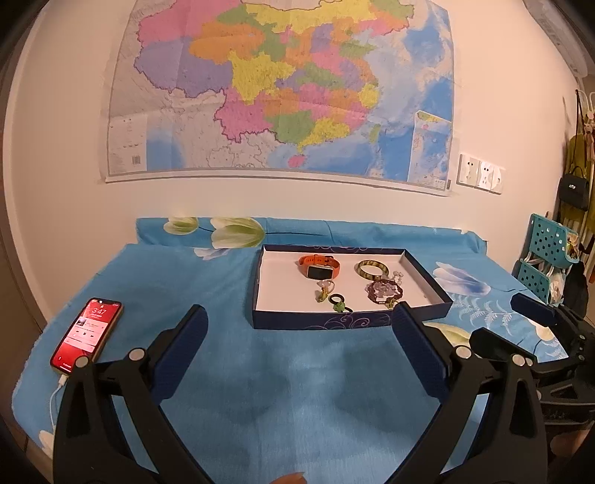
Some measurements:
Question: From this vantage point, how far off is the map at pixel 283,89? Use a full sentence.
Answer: Seen from the camera, the map at pixel 283,89 lies at a depth of 405 mm.

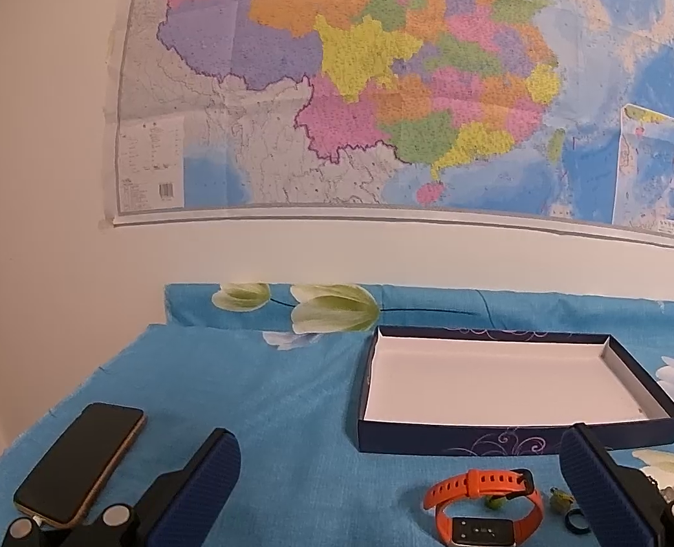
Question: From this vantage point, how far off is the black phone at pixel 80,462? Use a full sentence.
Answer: Seen from the camera, the black phone at pixel 80,462 lies at a depth of 250 mm.

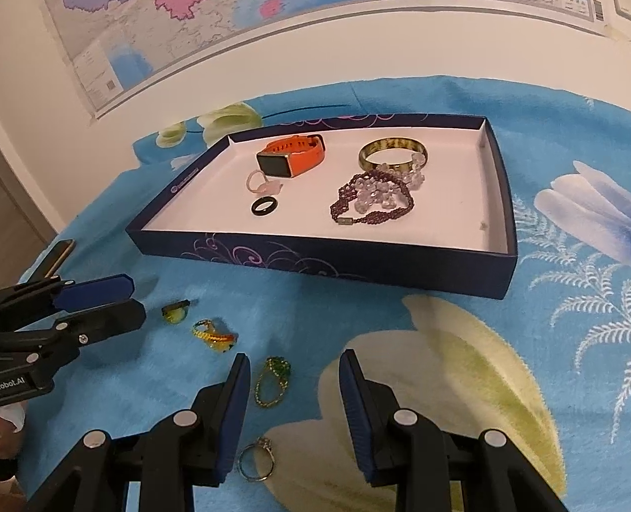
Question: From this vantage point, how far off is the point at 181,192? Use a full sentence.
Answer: Seen from the camera, the point at 181,192 lies at a depth of 299 mm.

